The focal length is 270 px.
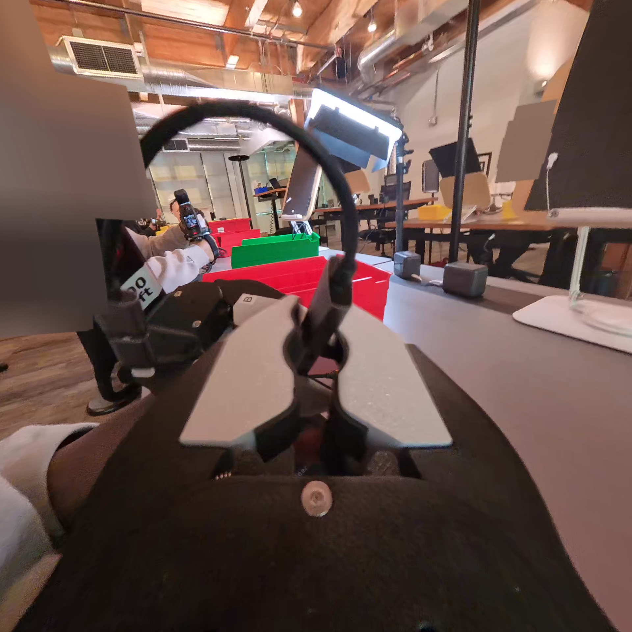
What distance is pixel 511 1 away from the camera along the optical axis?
3.394 metres

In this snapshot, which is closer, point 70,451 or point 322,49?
point 70,451

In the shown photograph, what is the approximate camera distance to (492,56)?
12.320 ft

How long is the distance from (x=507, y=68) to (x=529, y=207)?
5132 millimetres

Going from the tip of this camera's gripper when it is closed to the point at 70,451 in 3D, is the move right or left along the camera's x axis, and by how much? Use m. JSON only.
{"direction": "left", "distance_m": 0.204}

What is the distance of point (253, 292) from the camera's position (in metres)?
0.186

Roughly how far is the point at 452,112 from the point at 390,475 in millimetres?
5957

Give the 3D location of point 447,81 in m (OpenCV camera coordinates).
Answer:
(2.155, -3.843, 4.345)

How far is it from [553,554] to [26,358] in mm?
3123

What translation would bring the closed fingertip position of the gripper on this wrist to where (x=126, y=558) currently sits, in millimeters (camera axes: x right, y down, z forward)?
(-30, 47, -102)

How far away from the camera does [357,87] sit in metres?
4.590

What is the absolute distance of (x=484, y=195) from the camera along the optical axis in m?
1.694

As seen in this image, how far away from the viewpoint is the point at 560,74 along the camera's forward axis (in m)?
0.389

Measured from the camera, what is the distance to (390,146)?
30.44 inches

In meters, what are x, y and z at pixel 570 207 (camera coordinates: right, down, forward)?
(0.360, -0.154, 0.376)

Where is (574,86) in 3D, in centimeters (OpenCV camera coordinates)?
(36.5, -32.5, 37.5)

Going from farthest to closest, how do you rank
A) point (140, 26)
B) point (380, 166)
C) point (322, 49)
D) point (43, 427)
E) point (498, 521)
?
point (322, 49) → point (140, 26) → point (380, 166) → point (43, 427) → point (498, 521)

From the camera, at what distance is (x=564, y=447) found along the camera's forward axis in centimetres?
22.3

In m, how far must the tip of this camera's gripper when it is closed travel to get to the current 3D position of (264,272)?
0.409

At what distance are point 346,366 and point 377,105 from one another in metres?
6.415

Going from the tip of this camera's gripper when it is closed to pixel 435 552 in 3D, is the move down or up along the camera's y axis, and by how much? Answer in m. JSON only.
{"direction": "down", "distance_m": 0.047}

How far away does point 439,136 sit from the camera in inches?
183.36

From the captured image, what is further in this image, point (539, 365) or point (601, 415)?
point (539, 365)

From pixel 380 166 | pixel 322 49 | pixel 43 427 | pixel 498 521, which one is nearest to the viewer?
pixel 498 521

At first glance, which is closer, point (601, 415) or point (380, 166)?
point (601, 415)

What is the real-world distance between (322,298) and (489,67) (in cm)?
571.5

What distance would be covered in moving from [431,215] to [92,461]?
7.865ft
